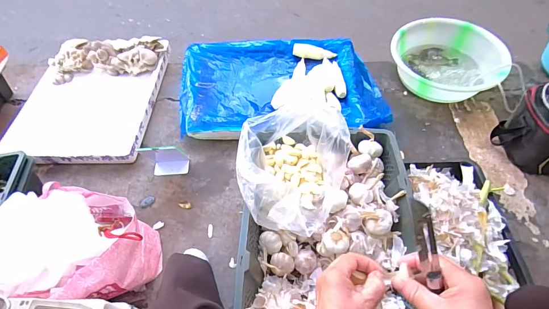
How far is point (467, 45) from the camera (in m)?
1.128
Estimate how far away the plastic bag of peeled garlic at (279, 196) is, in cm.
66.3
